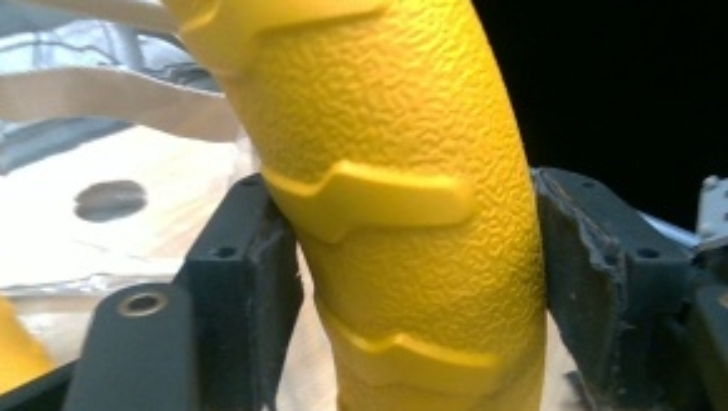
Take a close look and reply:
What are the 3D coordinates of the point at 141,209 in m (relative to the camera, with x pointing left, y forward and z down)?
(0.166, 0.413, 0.003)

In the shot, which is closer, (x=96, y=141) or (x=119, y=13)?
(x=119, y=13)

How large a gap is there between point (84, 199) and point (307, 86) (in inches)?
15.76

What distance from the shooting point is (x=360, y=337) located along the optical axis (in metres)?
0.087

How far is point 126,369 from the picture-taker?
0.204 feet

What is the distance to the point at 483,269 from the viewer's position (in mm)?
81

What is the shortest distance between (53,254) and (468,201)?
0.369 meters

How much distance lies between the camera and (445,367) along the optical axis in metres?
0.084

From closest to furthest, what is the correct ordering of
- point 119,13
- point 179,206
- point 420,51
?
point 420,51 → point 119,13 → point 179,206

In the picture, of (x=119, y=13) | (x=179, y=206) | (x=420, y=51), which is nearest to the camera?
(x=420, y=51)

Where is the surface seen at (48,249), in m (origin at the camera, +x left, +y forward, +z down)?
(0.214, 0.374, 0.030)

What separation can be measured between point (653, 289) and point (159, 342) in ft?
0.217

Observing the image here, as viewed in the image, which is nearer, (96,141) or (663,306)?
(663,306)

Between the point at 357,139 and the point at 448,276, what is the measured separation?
2.4 centimetres

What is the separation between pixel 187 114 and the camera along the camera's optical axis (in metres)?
0.233

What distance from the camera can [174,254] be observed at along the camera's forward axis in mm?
375

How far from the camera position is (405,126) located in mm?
74

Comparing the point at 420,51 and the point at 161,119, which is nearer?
the point at 420,51

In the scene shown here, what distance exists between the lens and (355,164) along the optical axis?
0.075 m

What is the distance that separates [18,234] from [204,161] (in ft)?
0.480

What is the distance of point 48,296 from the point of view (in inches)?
13.32

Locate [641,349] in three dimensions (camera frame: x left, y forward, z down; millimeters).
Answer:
(-40, 78, 21)

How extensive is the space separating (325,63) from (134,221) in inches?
14.48
